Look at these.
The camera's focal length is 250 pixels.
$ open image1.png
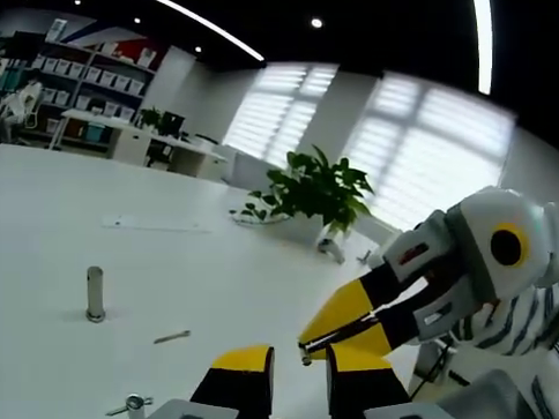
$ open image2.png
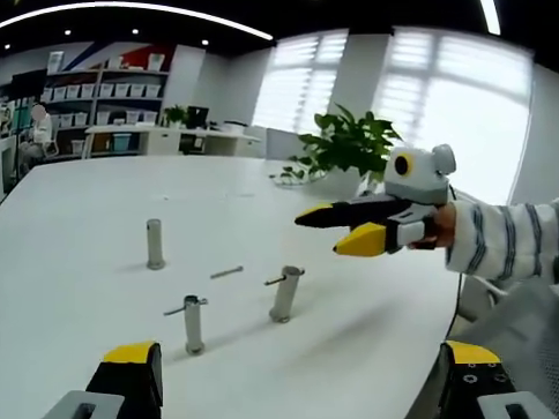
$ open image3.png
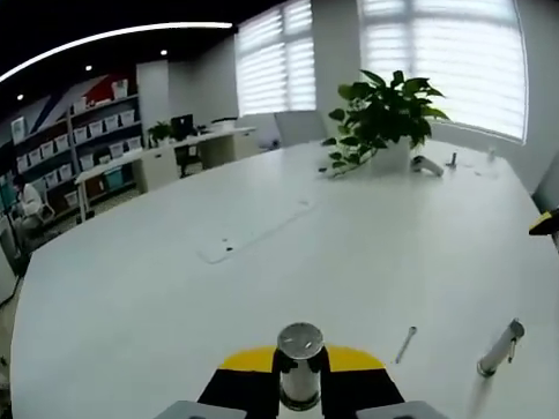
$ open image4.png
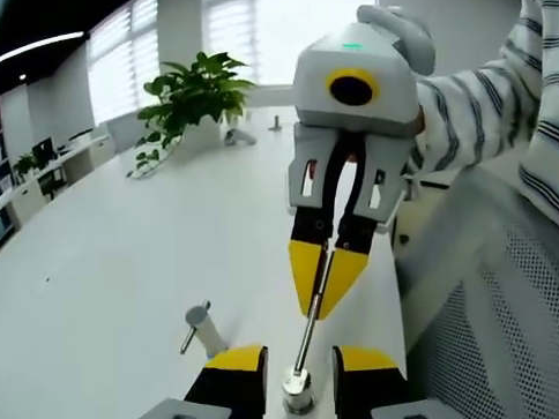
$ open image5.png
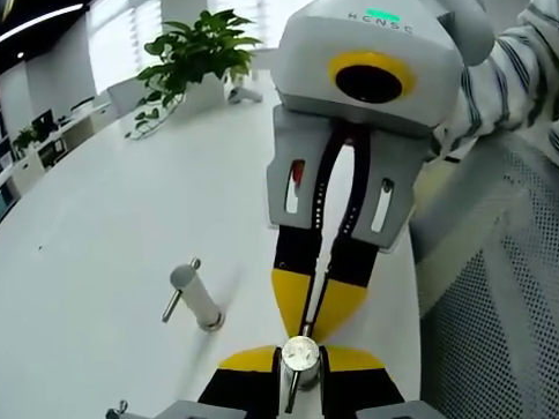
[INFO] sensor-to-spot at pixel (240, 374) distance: 0.07 m
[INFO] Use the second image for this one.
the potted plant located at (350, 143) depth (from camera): 0.85 m
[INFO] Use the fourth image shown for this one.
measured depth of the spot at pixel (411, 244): 0.28 m
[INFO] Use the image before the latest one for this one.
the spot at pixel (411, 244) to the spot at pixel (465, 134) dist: 0.16 m
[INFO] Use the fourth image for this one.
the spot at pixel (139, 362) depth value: 0.19 m
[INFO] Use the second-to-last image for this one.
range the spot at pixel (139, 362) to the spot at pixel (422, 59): 0.34 m
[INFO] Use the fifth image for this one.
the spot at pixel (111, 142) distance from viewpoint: 0.67 m
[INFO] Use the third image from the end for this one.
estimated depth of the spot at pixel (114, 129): 3.74 m
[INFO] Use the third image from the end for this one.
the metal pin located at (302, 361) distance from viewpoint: 0.09 m
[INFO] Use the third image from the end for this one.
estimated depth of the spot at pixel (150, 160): 2.37 m
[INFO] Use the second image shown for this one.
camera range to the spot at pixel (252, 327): 0.24 m
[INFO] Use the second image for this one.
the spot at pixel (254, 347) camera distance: 0.21 m
